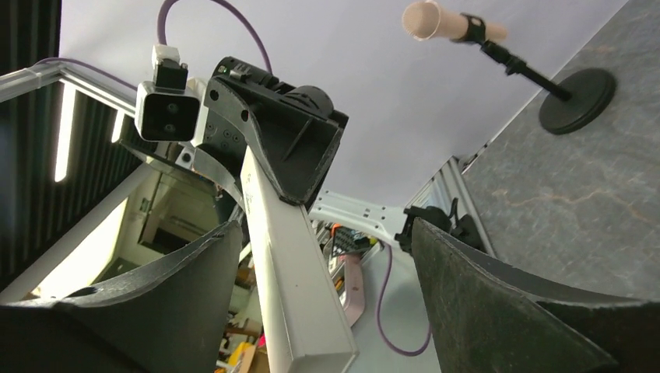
Distance of the spot at pixel (44,214) from the lens, in millimetres? Roughly is fine. Answer in a sentence.
The spot at pixel (44,214) appears at a camera distance of 3307 mm.
distance from camera to the spot at pixel (134,64), in millimetres? Roughly is fine. Answer in a sentence.
From where the picture was taken, the spot at pixel (134,64) is about 771 mm away.
Is the spot at pixel (27,88) more distant from the camera than 1100 mm?
Nope
the spot at pixel (85,336) further from lens than the spot at pixel (159,67)
Nope
Of the two, the spot at pixel (106,78) and the spot at pixel (266,209), which is closest to the camera? Answer in a sentence.
Of the spot at pixel (106,78) and the spot at pixel (266,209), the camera is closer to the spot at pixel (266,209).
How much distance lies between the spot at pixel (266,209) and the spot at pixel (106,78), point to point, in millimetres? Roughly is fine. Answer in a sentence.
The vector from the spot at pixel (266,209) to the spot at pixel (106,78) has a length of 837 mm.
